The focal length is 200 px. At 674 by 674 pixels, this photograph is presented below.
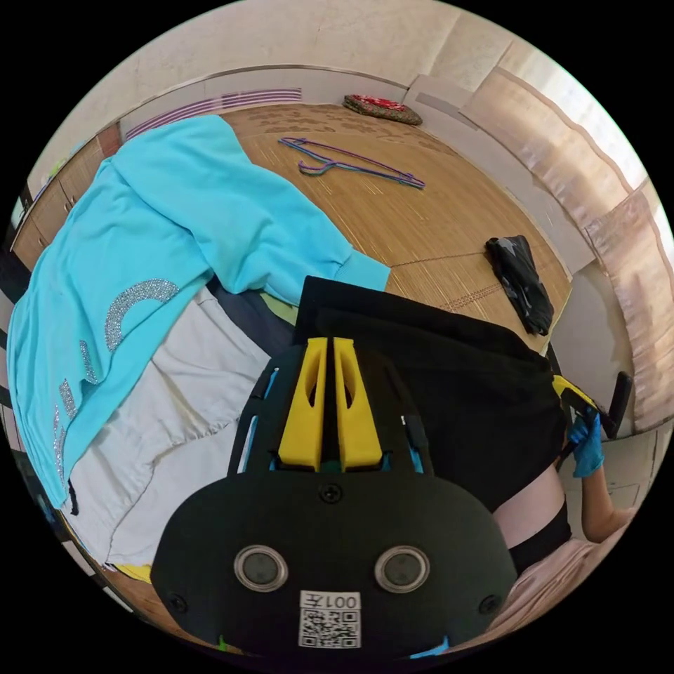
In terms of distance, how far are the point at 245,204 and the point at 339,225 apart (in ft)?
0.543

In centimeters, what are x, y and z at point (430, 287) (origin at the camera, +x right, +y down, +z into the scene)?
(15.7, -9.4, 30.9)

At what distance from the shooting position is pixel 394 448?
64 millimetres

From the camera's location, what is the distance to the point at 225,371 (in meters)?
0.161

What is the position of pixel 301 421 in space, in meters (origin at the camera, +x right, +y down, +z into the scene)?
(-0.015, 0.031, 0.073)

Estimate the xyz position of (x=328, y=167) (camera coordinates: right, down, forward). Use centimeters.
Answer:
(-2.7, -44.5, 38.6)

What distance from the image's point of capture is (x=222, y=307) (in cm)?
19.7

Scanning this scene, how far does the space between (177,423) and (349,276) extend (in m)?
0.248

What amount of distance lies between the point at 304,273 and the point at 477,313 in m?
0.317

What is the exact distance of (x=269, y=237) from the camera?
24.3 centimetres

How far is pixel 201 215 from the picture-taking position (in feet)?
0.519

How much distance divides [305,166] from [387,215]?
0.755ft

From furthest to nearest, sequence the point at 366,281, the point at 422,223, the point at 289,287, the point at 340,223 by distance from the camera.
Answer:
the point at 422,223 → the point at 340,223 → the point at 366,281 → the point at 289,287

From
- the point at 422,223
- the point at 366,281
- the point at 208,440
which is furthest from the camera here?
the point at 422,223

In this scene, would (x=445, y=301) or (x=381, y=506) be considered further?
(x=445, y=301)

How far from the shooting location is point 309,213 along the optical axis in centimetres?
26.1

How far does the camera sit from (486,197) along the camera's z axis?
0.625 metres

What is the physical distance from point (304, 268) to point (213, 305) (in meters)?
0.113

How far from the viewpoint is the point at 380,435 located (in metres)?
0.069

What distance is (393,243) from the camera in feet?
1.078

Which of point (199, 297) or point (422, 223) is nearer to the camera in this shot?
point (199, 297)

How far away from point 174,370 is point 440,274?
1.365ft

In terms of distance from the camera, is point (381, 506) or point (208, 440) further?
point (208, 440)
